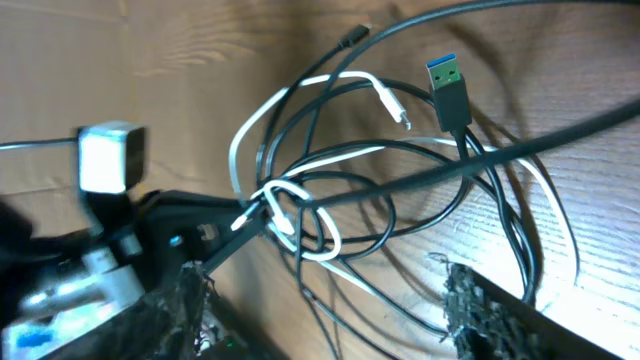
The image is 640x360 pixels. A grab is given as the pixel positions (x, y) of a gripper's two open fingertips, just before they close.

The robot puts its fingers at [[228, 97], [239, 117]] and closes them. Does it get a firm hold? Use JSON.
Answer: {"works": false, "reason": "misses"}

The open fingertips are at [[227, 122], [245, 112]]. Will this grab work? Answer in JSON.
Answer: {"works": false, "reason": "misses"}

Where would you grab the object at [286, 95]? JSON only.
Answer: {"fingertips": [[248, 115], [258, 136]]}

